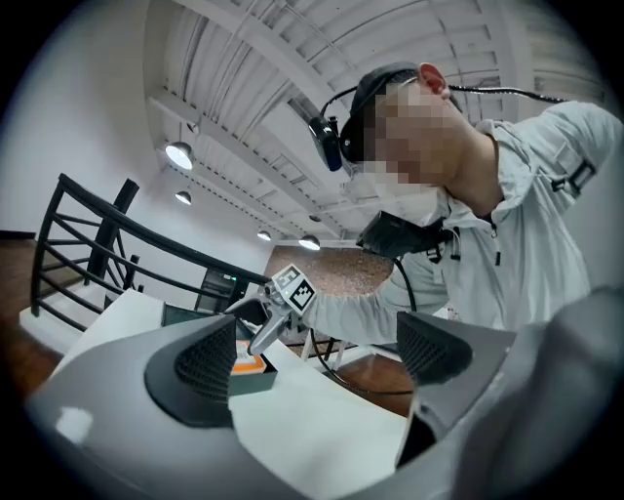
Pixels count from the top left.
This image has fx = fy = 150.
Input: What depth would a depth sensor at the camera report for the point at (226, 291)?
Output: 5.70m.
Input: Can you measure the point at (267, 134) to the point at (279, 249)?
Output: 5.34m.
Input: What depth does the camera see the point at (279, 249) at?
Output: 6.69m.
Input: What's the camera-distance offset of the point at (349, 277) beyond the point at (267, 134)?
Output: 2.23m.
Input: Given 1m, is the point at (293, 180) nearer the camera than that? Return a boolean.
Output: False
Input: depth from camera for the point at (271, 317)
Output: 0.24m.
